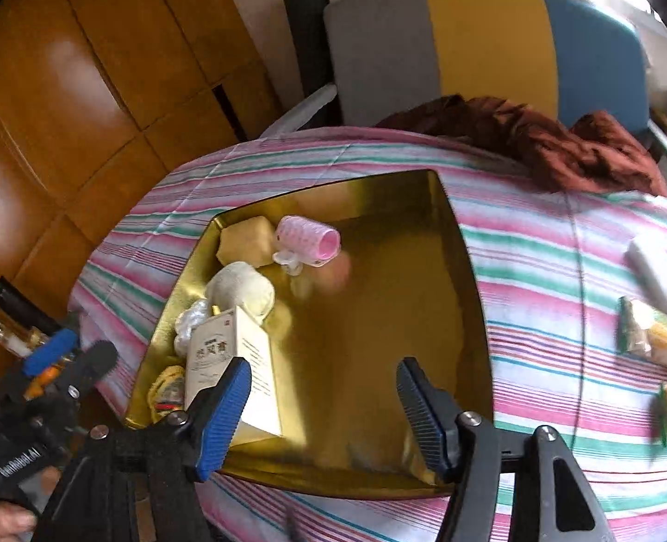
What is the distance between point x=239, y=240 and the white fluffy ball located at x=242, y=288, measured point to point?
About 8.6 centimeters, straight-line.

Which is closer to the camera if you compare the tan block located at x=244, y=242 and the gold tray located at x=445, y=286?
The gold tray, by the look of it.

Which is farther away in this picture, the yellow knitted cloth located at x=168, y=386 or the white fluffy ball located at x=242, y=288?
The white fluffy ball lies farther out.

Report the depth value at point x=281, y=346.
That's 24.0 centimeters.

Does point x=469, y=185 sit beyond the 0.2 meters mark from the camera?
yes

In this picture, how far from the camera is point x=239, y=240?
About 30.7 centimeters.

